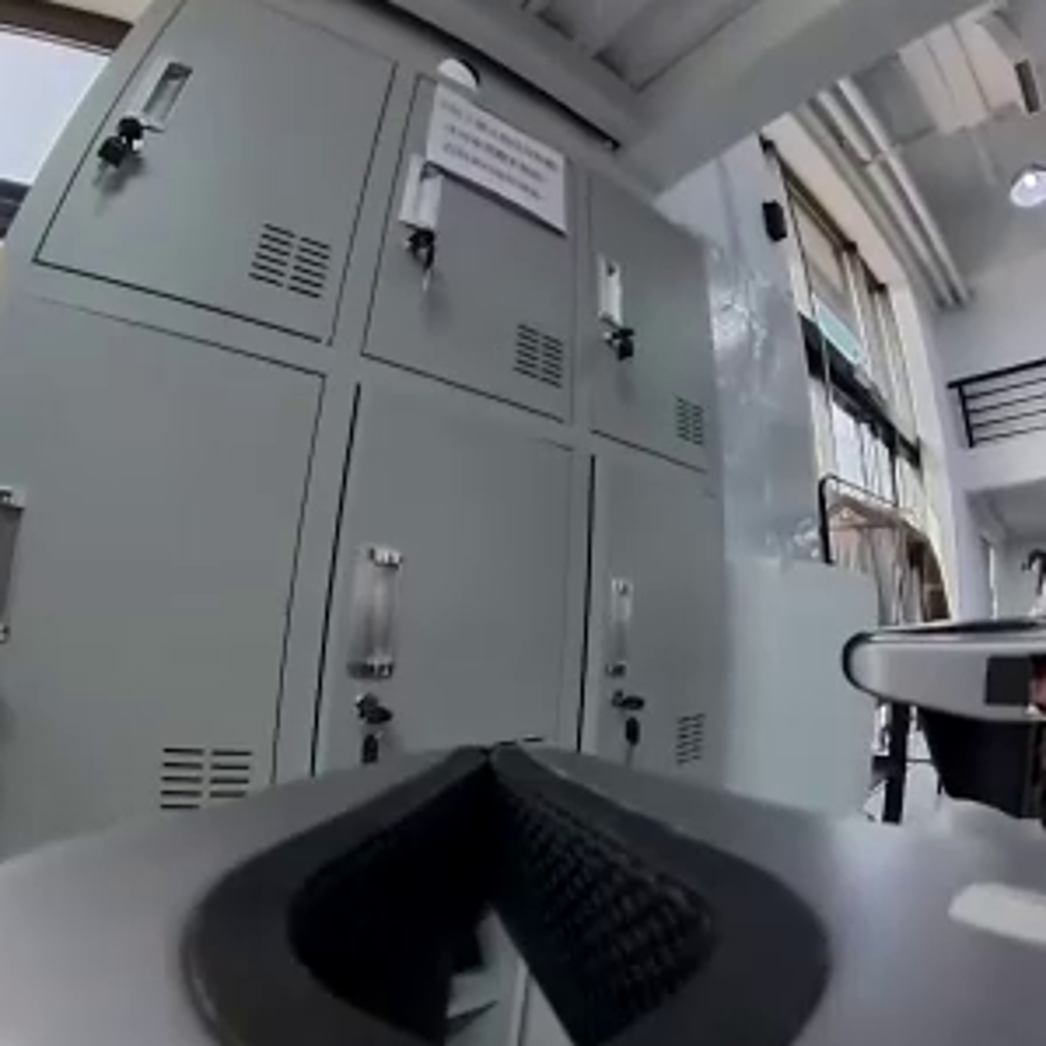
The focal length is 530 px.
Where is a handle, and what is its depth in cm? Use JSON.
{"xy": [379, 561], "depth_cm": 44.2}
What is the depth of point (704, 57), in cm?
134.8
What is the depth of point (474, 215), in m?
0.58
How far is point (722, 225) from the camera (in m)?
2.03
